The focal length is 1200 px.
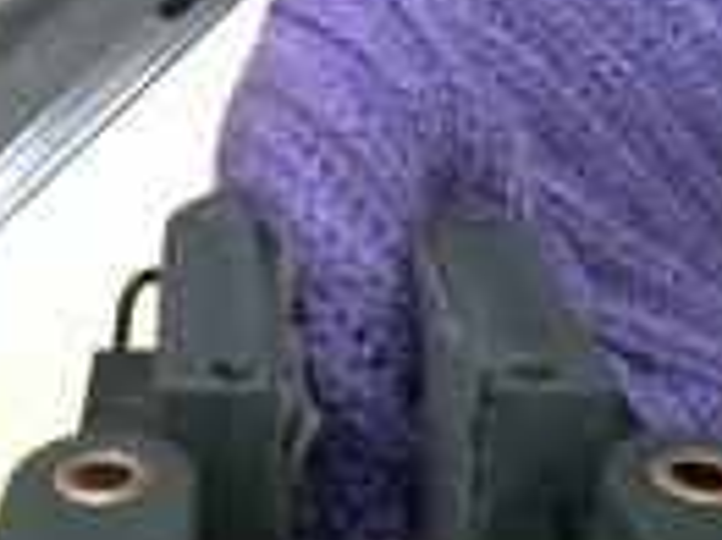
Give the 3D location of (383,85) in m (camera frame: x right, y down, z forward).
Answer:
(0.002, -0.018, 0.117)

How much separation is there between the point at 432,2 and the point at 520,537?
0.209ft

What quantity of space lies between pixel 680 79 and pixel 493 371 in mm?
58

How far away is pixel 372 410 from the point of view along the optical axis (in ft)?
0.32

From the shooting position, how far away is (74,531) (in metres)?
0.07

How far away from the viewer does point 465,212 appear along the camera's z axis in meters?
0.11

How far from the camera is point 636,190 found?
127 mm

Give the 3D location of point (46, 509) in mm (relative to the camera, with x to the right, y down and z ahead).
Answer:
(-18, 14, 67)

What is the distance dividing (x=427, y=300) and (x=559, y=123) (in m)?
0.04

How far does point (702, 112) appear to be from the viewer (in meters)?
0.13

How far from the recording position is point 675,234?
0.424 ft

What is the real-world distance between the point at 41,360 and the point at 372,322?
365 mm

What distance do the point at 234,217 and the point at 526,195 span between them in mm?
32

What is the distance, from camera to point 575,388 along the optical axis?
0.08 m

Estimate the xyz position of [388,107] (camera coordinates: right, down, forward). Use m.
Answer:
(0.002, -0.016, 0.115)

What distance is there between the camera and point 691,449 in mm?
76

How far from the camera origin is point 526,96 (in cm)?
12.3
